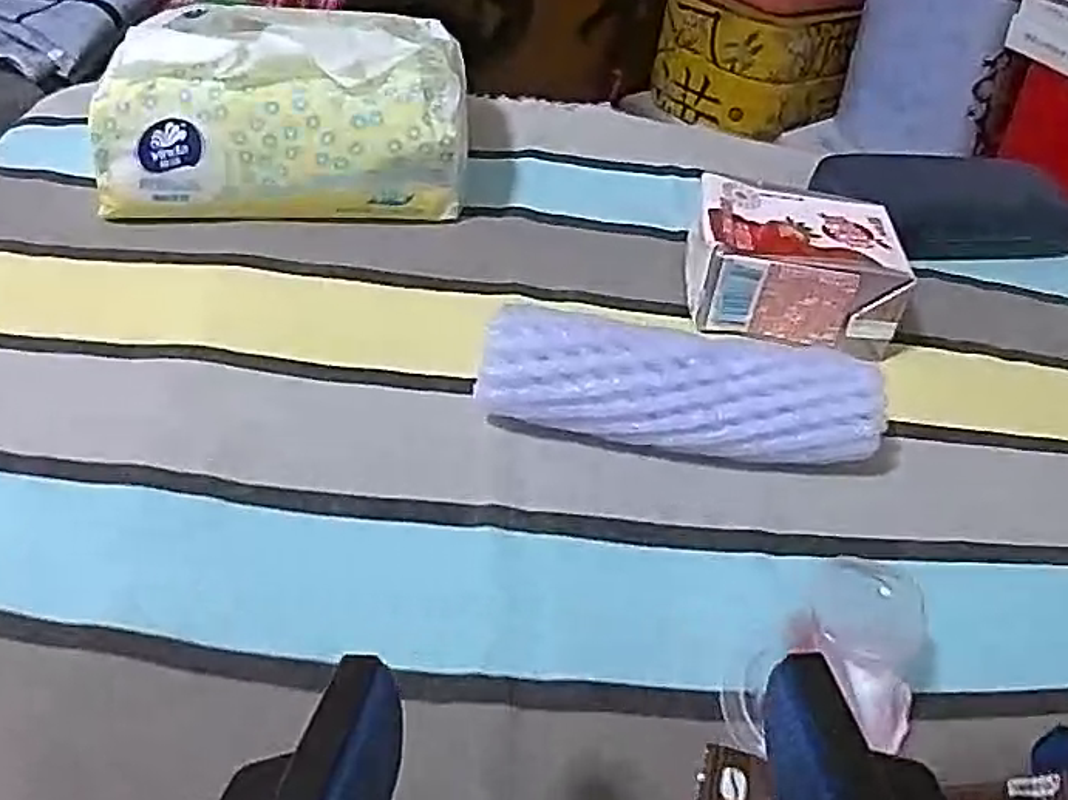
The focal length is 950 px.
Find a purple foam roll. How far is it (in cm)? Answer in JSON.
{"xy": [554, 369], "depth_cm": 23.6}
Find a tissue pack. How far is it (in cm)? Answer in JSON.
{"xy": [227, 111], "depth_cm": 28.0}
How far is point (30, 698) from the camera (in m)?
0.166
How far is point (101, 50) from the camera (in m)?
0.483
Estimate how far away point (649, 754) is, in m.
0.188
